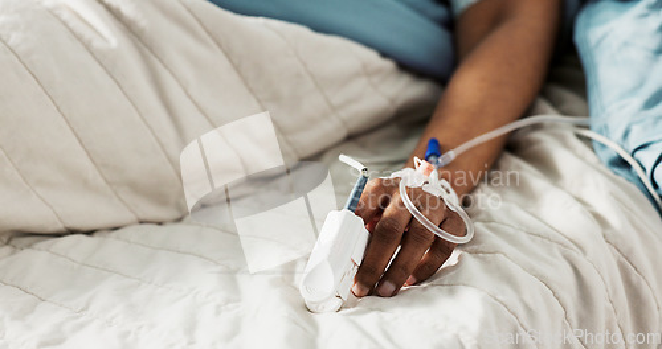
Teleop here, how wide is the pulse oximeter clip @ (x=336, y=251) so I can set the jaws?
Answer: 3.1 cm.
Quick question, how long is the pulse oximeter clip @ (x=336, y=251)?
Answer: 9.5 cm.
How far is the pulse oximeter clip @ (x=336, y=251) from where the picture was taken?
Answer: 52.4 cm.
